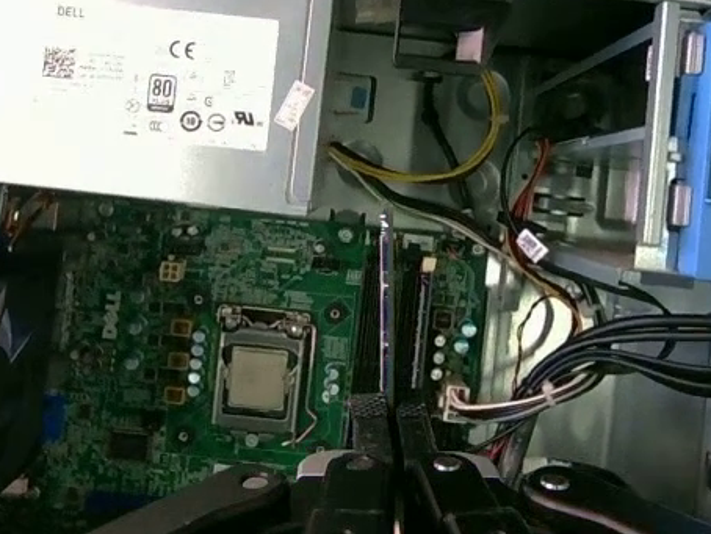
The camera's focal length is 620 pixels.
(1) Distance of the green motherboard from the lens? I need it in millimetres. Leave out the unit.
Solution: 336
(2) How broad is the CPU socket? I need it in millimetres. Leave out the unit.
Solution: 48
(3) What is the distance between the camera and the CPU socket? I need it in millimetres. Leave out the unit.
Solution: 334
